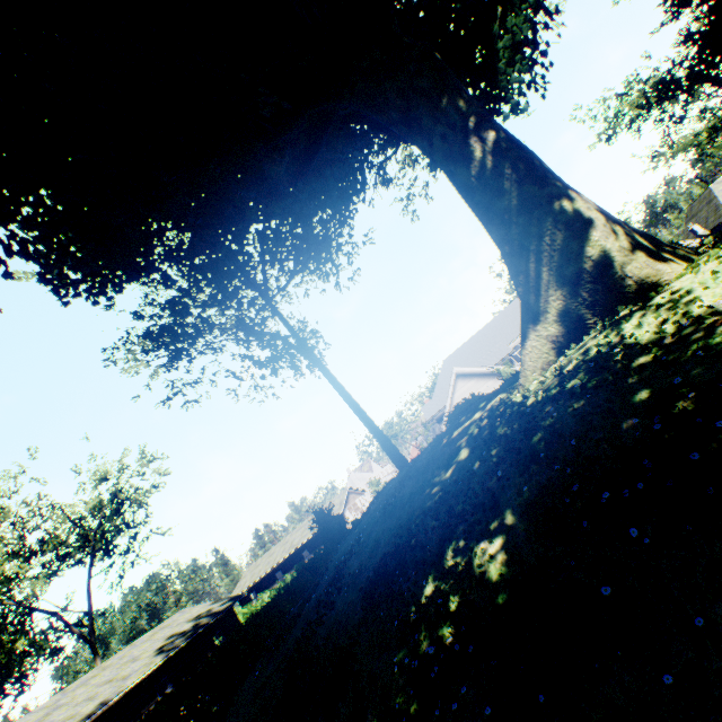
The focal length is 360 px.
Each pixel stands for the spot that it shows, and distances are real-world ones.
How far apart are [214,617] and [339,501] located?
25.0 m

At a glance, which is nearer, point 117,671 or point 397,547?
point 397,547

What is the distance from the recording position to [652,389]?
4816mm

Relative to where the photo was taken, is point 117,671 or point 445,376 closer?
point 117,671

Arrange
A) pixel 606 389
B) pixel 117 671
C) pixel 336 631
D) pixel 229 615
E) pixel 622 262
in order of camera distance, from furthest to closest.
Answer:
pixel 229 615, pixel 117 671, pixel 336 631, pixel 622 262, pixel 606 389

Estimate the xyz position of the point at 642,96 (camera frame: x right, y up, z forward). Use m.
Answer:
(20.98, 19.72, 26.91)

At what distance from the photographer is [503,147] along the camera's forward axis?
820cm

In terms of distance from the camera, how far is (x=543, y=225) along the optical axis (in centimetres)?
775

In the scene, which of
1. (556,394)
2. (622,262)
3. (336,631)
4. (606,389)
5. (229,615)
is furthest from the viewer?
(229,615)

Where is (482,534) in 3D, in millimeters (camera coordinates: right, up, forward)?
(1951, -2786, 5809)

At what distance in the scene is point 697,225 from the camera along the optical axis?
164ft

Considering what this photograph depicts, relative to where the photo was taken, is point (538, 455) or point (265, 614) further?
point (265, 614)

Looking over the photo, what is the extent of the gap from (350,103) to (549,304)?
8.25m

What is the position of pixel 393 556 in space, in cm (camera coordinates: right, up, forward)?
(71, -433, 798)

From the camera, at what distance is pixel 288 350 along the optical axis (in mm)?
22906

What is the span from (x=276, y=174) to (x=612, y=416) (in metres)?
15.9

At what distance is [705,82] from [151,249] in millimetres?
40008

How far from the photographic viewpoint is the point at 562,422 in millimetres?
5898

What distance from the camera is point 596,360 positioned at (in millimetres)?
6160

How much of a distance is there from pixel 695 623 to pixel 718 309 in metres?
4.13

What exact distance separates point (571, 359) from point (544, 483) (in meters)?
2.85

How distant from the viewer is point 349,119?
1667cm

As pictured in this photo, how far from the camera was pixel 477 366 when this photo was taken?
1479 inches
